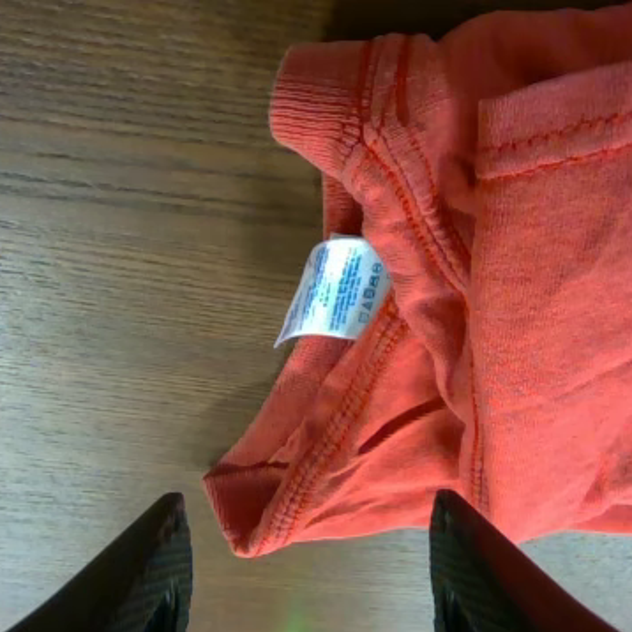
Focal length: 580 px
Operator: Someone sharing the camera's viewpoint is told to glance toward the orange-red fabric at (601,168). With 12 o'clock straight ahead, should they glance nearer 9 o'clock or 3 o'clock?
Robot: 3 o'clock
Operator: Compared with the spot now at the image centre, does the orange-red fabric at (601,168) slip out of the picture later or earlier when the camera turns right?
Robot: later
